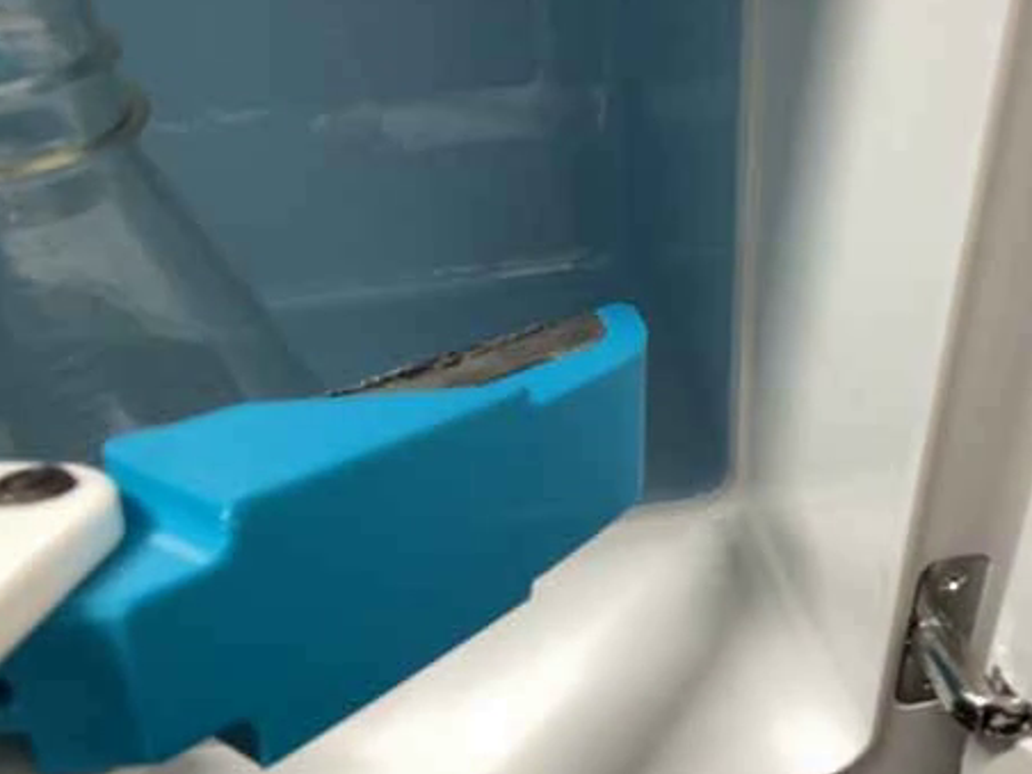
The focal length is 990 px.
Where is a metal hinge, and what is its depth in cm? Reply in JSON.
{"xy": [980, 702], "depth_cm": 15.8}
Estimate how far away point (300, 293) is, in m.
0.340
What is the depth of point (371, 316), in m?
0.338
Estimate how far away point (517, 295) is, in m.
0.343
